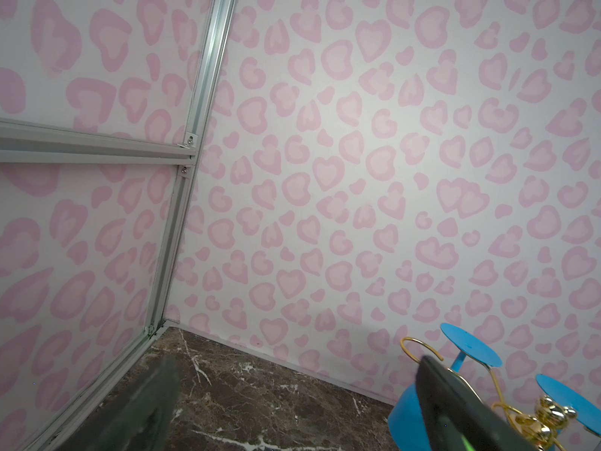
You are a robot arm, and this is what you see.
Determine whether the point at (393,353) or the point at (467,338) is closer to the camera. The point at (467,338), by the look of it.
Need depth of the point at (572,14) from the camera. Approximately 50.8 cm.
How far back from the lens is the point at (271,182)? Estimated at 57.9 cm.
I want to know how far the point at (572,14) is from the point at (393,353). Around 76.5 cm, point to point.
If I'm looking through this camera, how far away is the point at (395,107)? I'd estimate 54.7 cm.
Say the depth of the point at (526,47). It's about 52.1 cm away.
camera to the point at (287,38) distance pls Approximately 52.2 cm.
